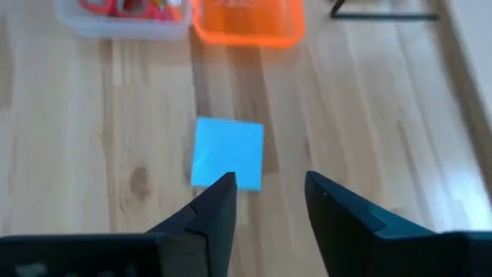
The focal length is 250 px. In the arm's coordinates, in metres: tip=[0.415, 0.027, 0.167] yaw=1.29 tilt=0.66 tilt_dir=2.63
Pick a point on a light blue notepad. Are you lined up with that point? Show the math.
Light blue notepad: pixel (227, 151)
Going straight down, the gripper lands at: (232, 199)
Gap right in the image ≈ -0.007 m
Gap up in the image ≈ 0.052 m
Image right, in the arm's axes = (cos(yaw), sin(yaw)) = (cos(1.29), sin(1.29)) = (0.277, 0.961)
Image up, in the arm's axes = (-sin(yaw), cos(yaw)) = (-0.961, 0.277)
Move = gap right · image right + gap up · image up = -0.007 · (0.277, 0.961) + 0.052 · (-0.961, 0.277) = (-0.052, 0.008) m
Goal = tip + move = (0.415, 0.027) + (-0.052, 0.008) = (0.363, 0.035) m
Distance to move = √((-0.052)² + 0.008²) = 0.053 m
Lined up (within 0.02 m)? 0.053 ≥ 0.02, so no
